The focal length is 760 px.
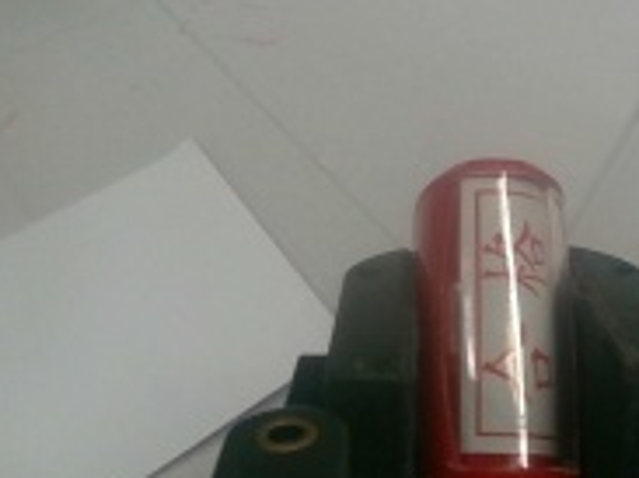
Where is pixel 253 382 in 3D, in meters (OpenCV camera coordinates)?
(-0.018, 0.041, 0.221)

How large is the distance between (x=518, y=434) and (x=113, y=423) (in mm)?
162

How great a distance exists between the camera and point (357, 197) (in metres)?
0.27

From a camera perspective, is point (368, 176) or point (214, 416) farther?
point (368, 176)

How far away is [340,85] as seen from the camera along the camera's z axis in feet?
0.99

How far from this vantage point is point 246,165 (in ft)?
0.92

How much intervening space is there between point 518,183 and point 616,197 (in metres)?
0.18

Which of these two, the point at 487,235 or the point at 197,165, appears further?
the point at 197,165

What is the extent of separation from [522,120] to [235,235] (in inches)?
4.51

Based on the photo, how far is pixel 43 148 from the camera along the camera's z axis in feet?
0.98

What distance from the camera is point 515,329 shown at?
8.6 cm

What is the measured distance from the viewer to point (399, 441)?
0.07m

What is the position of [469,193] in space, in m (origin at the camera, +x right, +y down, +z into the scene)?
(0.019, -0.006, 0.094)

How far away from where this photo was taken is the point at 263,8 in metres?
0.34

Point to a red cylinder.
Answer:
(497, 329)

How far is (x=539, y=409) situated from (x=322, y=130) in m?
0.21

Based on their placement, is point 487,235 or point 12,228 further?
point 12,228

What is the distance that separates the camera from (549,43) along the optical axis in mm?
307
